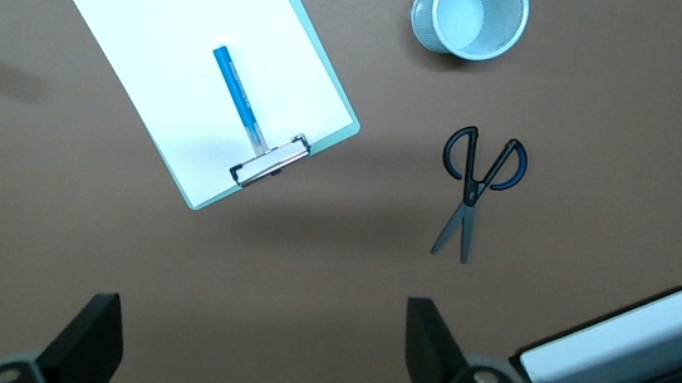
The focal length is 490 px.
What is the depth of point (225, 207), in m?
0.572
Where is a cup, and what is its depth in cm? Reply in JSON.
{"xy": [469, 14], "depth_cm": 53.2}
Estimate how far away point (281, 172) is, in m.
0.566
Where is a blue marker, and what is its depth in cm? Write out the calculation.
Position in the image: (224, 58)
Edge pixels: (219, 48), (262, 153)
Span in the image = √((262 − 219)² + (153 − 48)²) = 113 px
Actual span ≈ 12.7 cm
Depth = focal length × actual span ÷ span in the image = 490 × 12.7 ÷ 113 = 55.1 cm
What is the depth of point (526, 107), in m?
0.553
